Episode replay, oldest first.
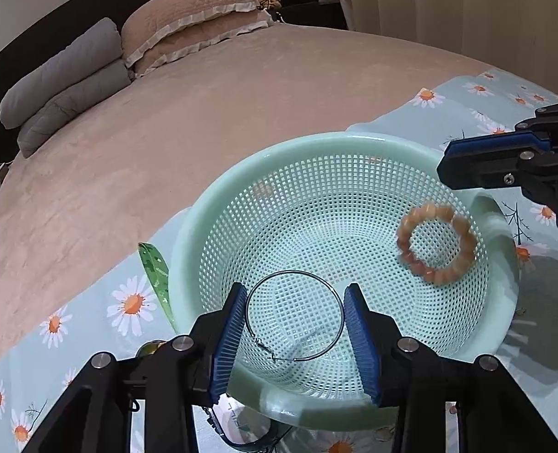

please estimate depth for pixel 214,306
16.9 centimeters

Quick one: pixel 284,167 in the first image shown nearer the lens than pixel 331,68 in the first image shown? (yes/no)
yes

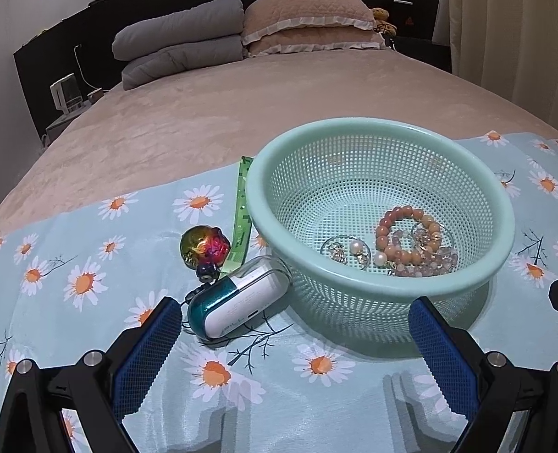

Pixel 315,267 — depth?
13.9 centimeters

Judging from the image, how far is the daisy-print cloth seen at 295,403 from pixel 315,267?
9.3 centimeters

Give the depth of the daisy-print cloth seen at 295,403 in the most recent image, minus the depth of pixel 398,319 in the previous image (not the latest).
-3.0 centimeters

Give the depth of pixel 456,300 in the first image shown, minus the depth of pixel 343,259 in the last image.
-7.2 centimeters

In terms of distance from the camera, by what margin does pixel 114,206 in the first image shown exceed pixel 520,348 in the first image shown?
20.6 centimeters

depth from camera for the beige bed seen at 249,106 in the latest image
54.4 centimeters

